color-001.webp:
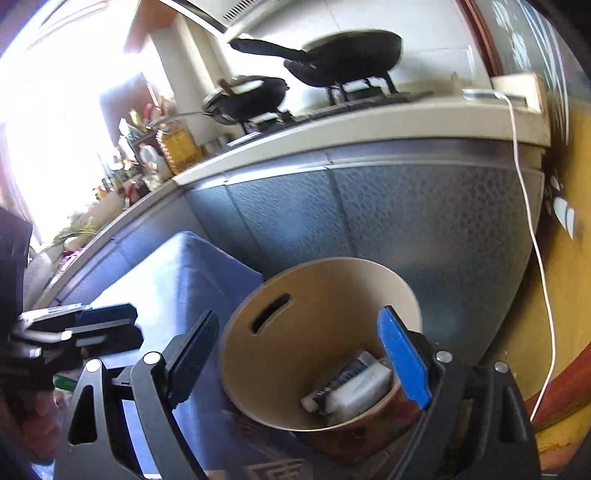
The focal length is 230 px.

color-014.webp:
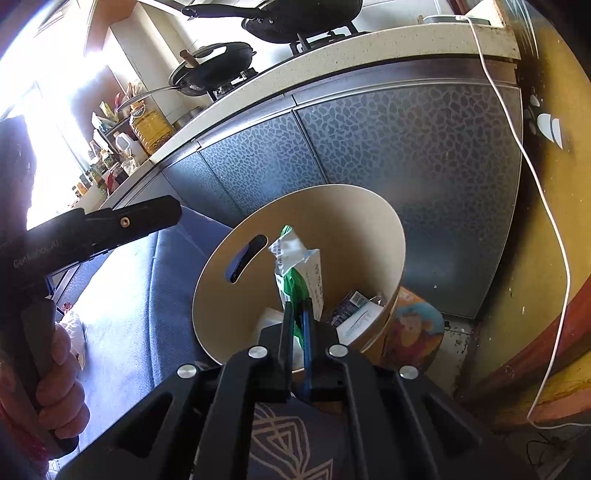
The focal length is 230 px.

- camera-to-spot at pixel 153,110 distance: 0.82 metres
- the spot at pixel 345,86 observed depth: 0.26 metres
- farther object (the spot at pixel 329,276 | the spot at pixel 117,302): the spot at pixel 329,276
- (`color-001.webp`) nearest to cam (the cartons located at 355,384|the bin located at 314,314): the cartons
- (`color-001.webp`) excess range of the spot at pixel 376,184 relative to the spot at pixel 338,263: 0.07 metres
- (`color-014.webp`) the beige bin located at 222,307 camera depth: 0.24 metres
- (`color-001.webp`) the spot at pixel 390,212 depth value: 0.37 metres
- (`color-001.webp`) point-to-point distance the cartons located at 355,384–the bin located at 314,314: 0.12 metres
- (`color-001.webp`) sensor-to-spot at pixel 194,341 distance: 0.08 metres
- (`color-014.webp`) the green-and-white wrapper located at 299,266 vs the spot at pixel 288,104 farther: the spot at pixel 288,104
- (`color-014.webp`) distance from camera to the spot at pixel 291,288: 0.12 metres
